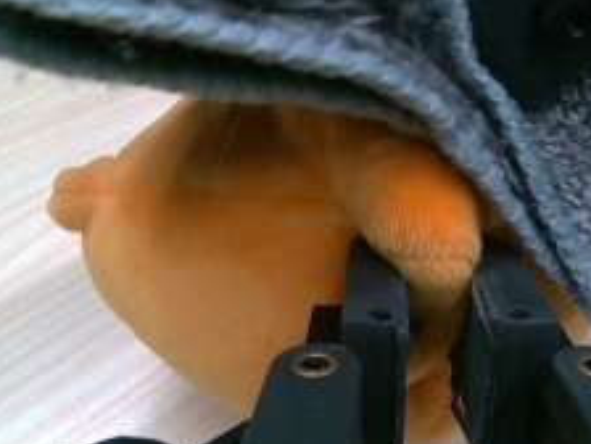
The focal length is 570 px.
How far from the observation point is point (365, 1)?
0.247 feet

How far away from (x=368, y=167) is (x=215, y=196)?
0.03 meters

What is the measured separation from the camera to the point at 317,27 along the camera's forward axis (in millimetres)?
74

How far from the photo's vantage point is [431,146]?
8.6 centimetres

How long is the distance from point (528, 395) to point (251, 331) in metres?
0.05

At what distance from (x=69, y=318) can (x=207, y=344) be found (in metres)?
0.12

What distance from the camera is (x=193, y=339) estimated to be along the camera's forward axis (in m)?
0.12

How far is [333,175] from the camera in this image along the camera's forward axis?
0.306ft

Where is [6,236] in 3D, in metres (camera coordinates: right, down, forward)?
(-0.112, 0.006, 0.242)

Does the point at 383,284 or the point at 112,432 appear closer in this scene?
the point at 383,284

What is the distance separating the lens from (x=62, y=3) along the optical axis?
67 millimetres

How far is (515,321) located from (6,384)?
179mm

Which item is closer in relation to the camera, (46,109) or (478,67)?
(478,67)

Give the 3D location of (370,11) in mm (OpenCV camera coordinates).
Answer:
(10, -28, 76)

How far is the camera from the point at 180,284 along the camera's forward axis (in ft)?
0.37

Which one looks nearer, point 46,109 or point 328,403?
point 328,403

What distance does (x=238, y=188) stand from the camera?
104mm

